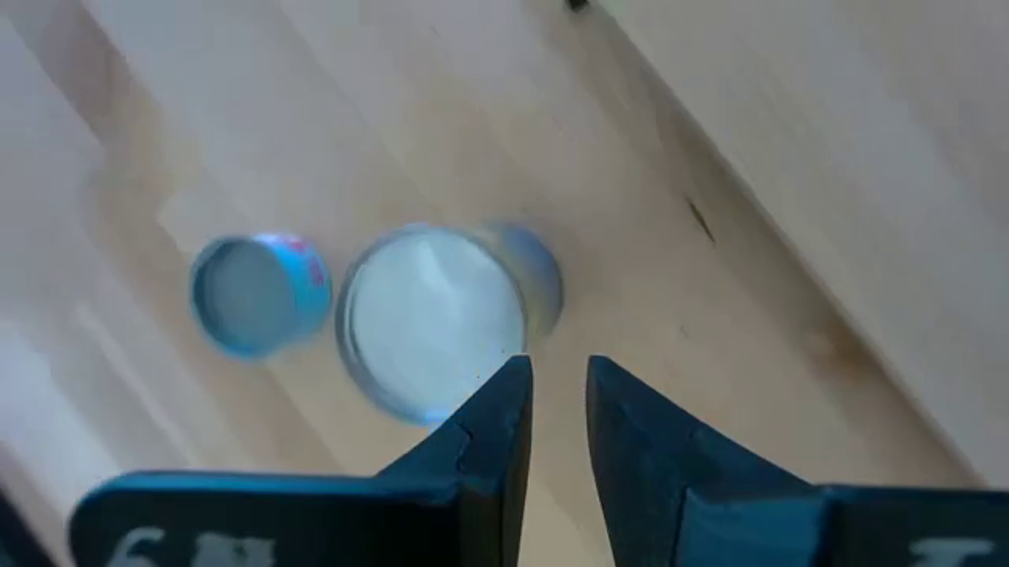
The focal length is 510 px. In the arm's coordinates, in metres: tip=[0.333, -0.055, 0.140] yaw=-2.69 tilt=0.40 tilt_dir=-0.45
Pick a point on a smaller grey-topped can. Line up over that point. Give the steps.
Smaller grey-topped can: at (249, 295)
Going straight down, the gripper lands at: (605, 314)
Error right in the image ≈ -0.182 m
Error up in the image ≈ 0.009 m
Image right, in the arm's axes = (cos(yaw), sin(yaw)) = (cos(-2.69), sin(-2.69)) = (-0.900, -0.436)
Image up, in the arm's axes = (-sin(yaw), cos(yaw)) = (0.436, -0.900)
Move = error right × image right + error up × image up = -0.182 × (-0.900, -0.436) + 0.009 × (0.436, -0.900) = (0.168, 0.071) m
Goal = tip + move = (0.333, -0.055) + (0.168, 0.071) = (0.501, 0.016) m
Distance to move = √(0.168² + 0.071²) = 0.182 m
Lined up before moving (within 0.02 m)? 0.182 ≥ 0.02, so no
